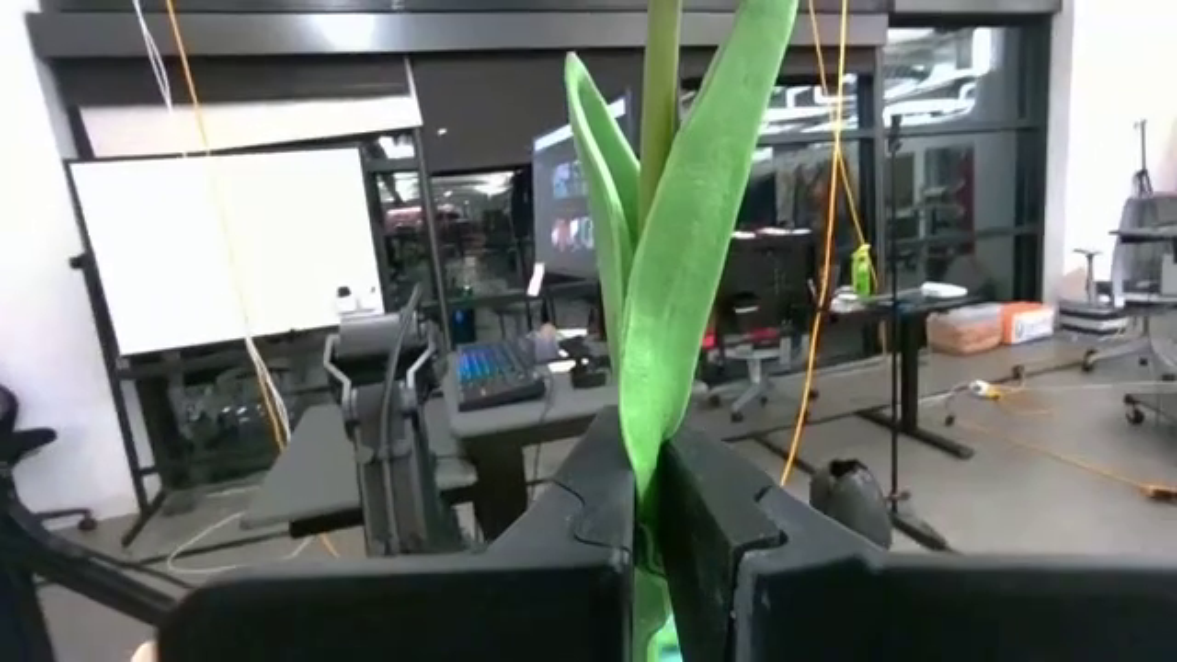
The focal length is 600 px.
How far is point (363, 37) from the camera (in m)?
3.123
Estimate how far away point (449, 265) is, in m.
3.501
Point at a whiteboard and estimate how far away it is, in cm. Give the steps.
Location: (276, 203)
Endpoints: (216, 157), (239, 339)
Size in the image = √((239 - 216)² + (339 - 157)²) = 183 px
Real size ≈ 86.3 cm
Distance = focal length × real size / size in the image = 600 × 86.3 / 183 = 283.0 cm
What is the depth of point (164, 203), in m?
2.711
